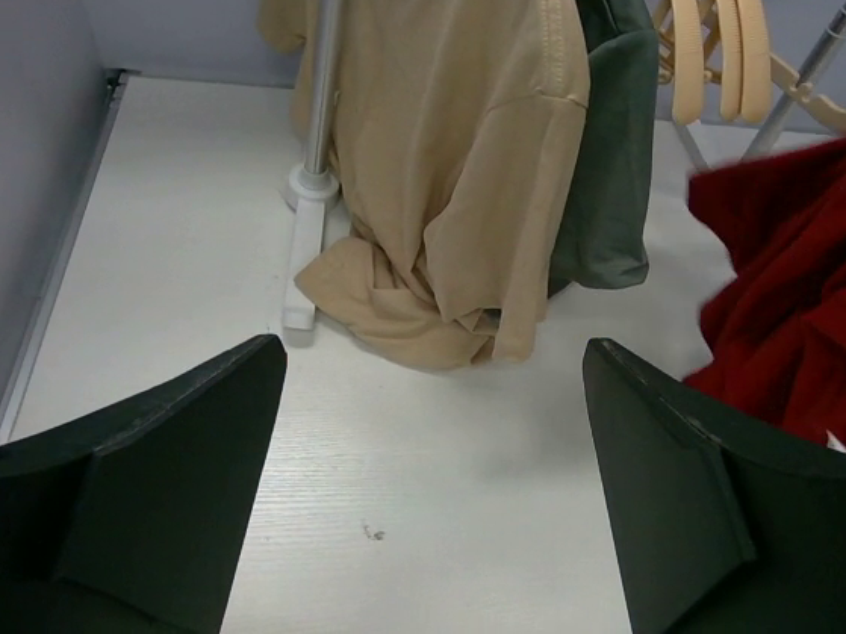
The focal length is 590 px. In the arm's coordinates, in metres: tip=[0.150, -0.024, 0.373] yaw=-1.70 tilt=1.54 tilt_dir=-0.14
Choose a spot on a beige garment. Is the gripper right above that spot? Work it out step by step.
Beige garment: pixel (463, 80)
Spot straight below the gripper: (355, 598)
Error right in the picture ≈ 0.029 m
Error up in the picture ≈ 0.260 m
Picture right, in the arm's axes = (cos(yaw), sin(yaw)) = (cos(-1.70), sin(-1.70)) = (-0.129, -0.992)
Picture up, in the arm's axes = (-sin(yaw), cos(yaw)) = (0.992, -0.129)
Move = error right × picture right + error up × picture up = 0.029 × (-0.129, -0.992) + 0.260 × (0.992, -0.129) = (0.254, -0.062) m
New position = tip + move = (0.150, -0.024) + (0.254, -0.062) = (0.404, -0.086) m
Distance to move = √(0.254² + (-0.062)²) = 0.261 m
Lined up (within 0.02 m)? 0.261 ≥ 0.02, so no
